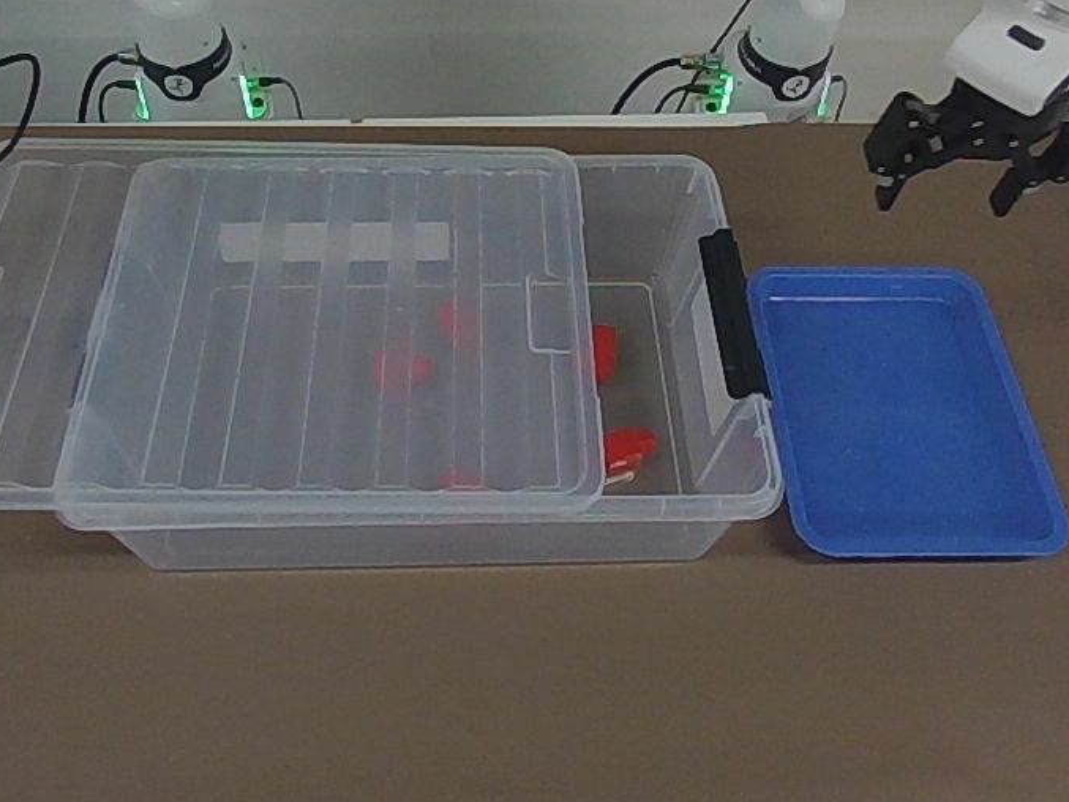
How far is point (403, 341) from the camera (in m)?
0.841
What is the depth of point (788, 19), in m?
1.239
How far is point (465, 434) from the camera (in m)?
0.790
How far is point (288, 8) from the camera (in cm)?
183.6
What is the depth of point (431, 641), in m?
0.866
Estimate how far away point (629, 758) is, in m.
0.812
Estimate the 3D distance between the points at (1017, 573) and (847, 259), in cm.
38.6
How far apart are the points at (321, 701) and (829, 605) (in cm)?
46.7
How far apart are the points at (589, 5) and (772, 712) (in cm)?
138.3
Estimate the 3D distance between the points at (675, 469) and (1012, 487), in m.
0.332
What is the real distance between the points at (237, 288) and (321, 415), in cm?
15.6
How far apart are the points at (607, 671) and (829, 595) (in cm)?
22.2
